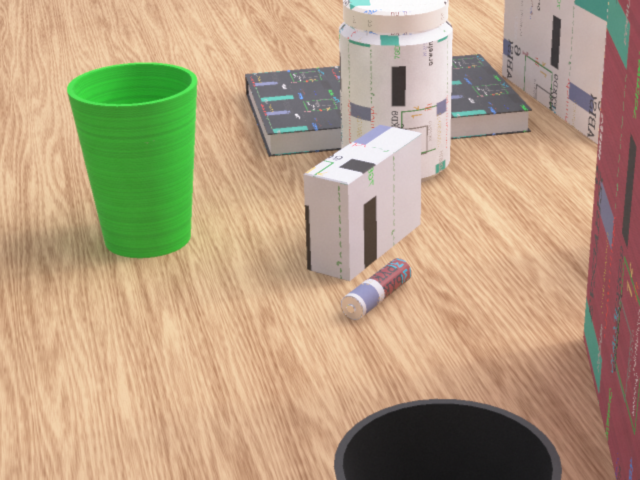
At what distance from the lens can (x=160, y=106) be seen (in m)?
0.685

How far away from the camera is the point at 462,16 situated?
114.6cm

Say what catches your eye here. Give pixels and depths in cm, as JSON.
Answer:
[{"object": "jar", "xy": [398, 73], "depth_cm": 77.4}, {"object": "box", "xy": [362, 201], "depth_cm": 69.1}]

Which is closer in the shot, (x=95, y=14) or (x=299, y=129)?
(x=299, y=129)

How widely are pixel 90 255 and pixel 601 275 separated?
12.17 inches

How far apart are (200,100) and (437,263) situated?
32.1 centimetres

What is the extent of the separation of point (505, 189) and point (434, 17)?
12.0 cm

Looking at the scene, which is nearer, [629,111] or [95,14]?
[629,111]

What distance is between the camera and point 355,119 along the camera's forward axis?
0.801 metres

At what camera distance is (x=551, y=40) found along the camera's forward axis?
0.907m

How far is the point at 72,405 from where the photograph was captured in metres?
0.598

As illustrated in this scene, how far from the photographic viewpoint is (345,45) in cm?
78.7

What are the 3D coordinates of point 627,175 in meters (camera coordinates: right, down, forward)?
(0.125, -0.026, 0.510)

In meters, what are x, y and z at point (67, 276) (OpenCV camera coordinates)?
(-0.144, 0.021, 0.716)

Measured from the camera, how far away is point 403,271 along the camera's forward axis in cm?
68.6

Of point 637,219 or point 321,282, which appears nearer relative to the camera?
point 637,219

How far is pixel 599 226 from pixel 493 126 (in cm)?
30.9

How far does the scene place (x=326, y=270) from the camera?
706 mm
